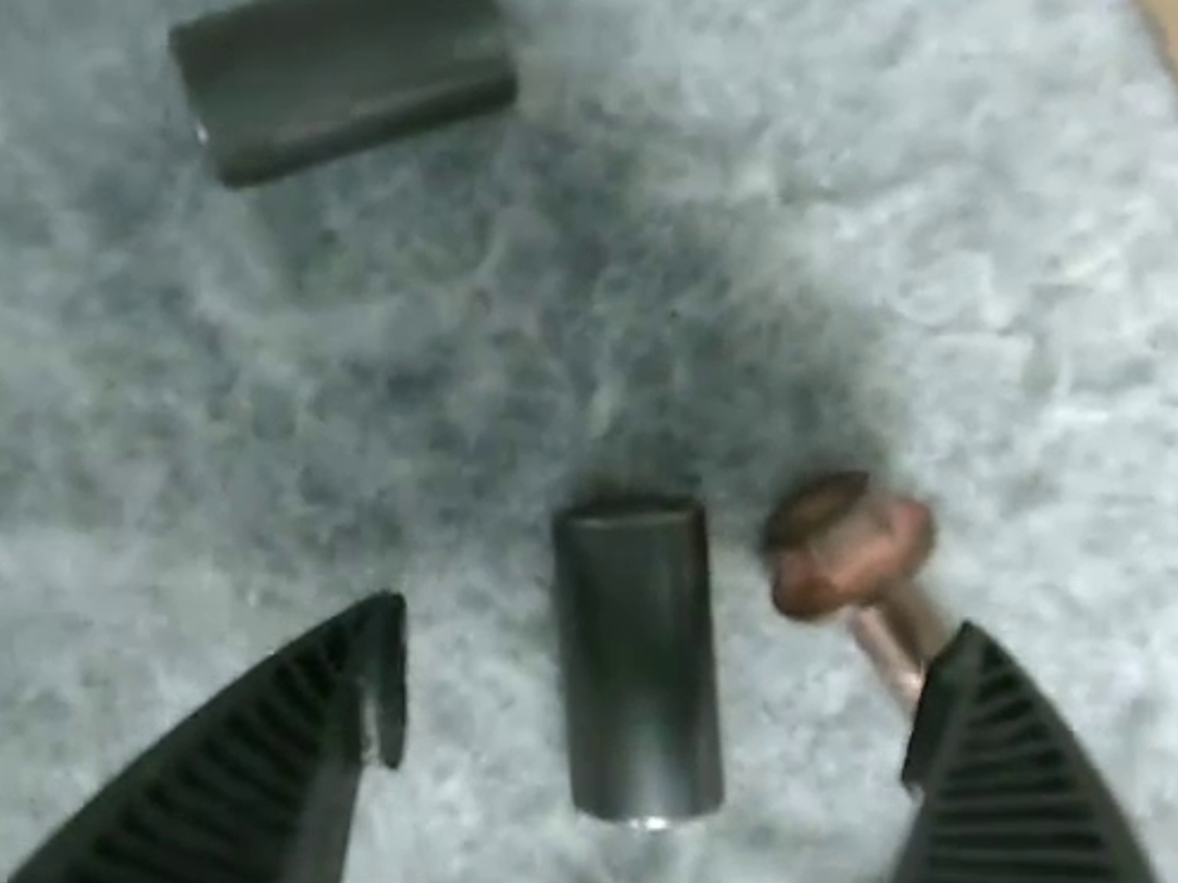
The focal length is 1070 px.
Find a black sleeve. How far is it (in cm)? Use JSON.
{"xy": [636, 658], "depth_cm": 11.7}
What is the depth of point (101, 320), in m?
0.125
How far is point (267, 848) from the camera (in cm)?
8.6
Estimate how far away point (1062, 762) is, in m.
0.094
